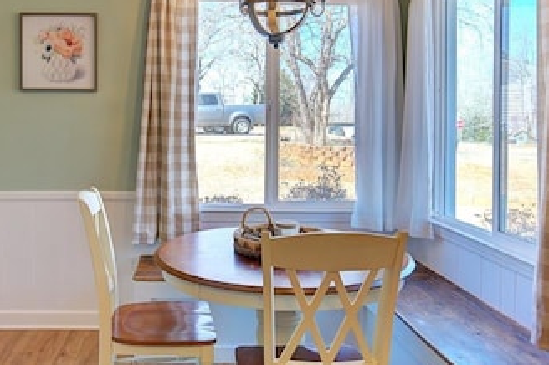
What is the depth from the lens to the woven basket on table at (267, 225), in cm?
226.0
